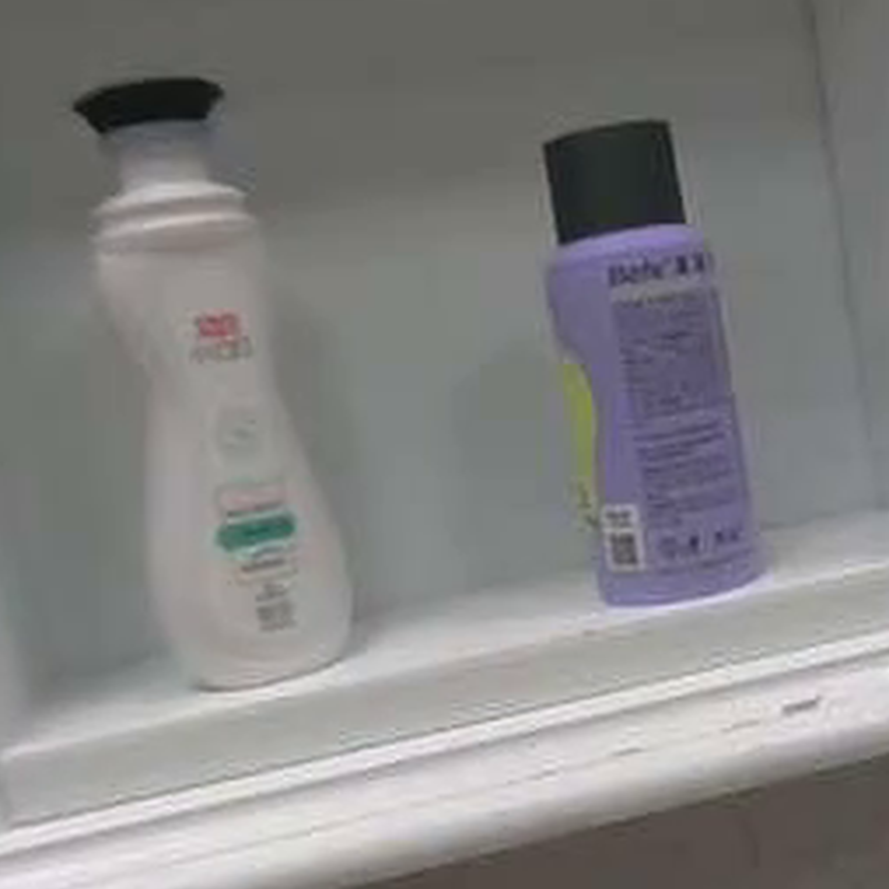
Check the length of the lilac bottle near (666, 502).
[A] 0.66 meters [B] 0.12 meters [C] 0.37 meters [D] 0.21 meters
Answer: [B] 0.12 meters
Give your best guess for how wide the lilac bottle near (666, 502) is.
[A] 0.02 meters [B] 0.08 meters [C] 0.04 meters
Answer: [C] 0.04 meters
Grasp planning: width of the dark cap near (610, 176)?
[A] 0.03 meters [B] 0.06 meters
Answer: [A] 0.03 meters
